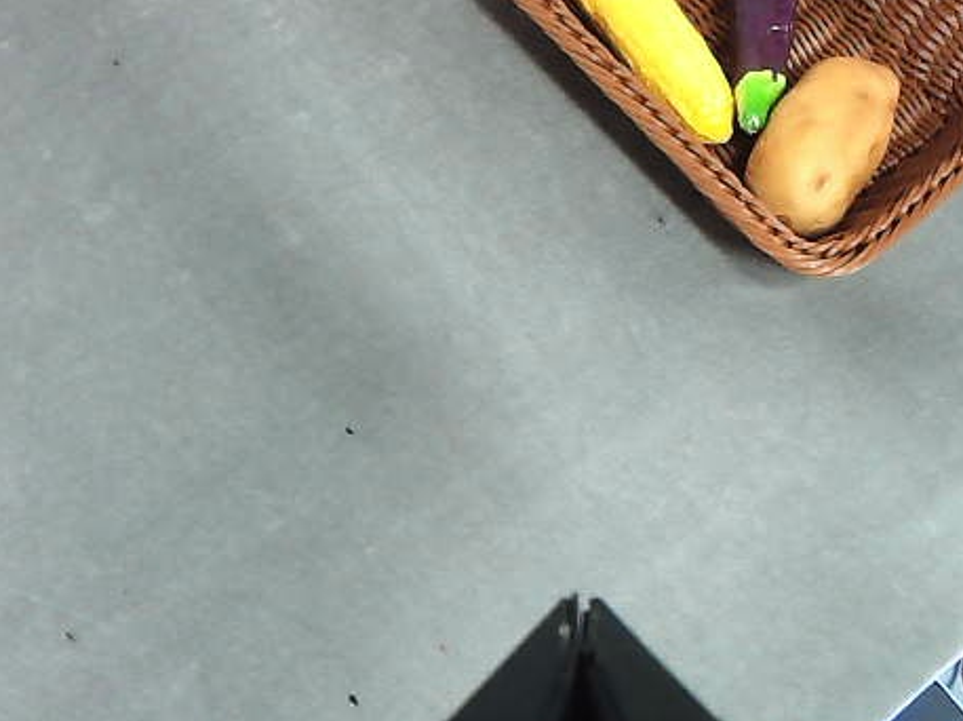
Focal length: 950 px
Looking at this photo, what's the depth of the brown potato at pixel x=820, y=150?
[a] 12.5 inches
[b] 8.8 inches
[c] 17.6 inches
c
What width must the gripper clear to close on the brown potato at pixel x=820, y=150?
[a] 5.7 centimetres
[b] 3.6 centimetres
a
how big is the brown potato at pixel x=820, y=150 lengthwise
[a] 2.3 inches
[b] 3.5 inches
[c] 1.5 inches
b
